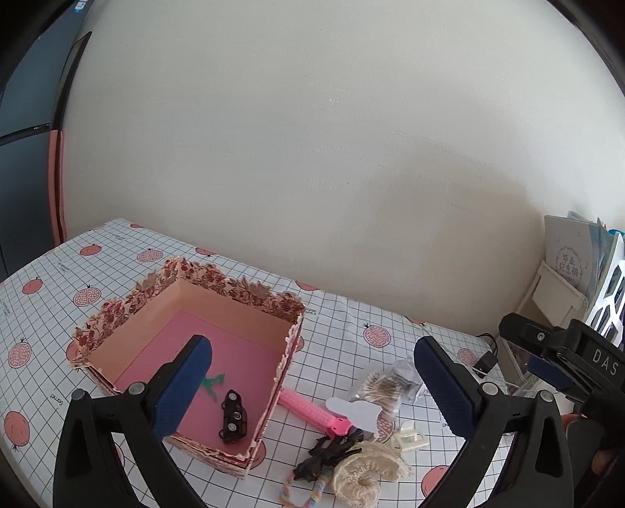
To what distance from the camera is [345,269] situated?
2.037ft

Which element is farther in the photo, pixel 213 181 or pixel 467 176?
pixel 213 181

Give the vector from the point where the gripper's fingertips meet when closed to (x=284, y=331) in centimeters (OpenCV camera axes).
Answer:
(-4.0, 6.1, 22.8)

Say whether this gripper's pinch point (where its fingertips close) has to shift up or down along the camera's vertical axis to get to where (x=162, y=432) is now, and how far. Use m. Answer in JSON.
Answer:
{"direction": "down", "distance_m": 0.020}

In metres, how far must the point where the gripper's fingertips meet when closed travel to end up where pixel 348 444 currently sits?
0.212

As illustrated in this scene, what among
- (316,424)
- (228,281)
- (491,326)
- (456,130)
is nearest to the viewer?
(316,424)

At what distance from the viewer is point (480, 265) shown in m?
0.532

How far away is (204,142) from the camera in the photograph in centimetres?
54.8

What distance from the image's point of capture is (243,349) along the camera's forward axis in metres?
0.365

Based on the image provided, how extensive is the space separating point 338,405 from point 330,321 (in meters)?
0.207

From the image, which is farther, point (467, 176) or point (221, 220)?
point (221, 220)

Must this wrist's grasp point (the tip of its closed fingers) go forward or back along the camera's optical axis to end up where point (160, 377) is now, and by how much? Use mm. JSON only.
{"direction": "back", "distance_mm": 61}

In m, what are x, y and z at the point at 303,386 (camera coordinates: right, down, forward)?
(-0.012, 0.179, 0.336)

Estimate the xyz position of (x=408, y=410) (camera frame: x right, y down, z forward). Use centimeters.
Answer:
(16.2, 23.6, 32.6)

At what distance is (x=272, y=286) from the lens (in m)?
0.545

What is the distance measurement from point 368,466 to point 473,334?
2.009ft

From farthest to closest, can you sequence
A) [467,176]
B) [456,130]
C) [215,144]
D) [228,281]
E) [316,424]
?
1. [215,144]
2. [467,176]
3. [456,130]
4. [228,281]
5. [316,424]

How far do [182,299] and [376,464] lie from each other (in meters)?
0.393

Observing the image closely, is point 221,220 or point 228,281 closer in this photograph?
point 228,281

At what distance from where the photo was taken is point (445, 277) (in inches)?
22.44

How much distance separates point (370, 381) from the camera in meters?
0.339

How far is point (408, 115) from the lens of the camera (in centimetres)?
43.1

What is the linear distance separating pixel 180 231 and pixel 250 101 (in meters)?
0.450

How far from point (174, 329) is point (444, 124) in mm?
697

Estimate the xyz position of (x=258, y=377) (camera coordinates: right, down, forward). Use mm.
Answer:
(-78, 161, 326)

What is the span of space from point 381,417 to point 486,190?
55.2 centimetres

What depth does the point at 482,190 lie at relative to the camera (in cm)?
45.7
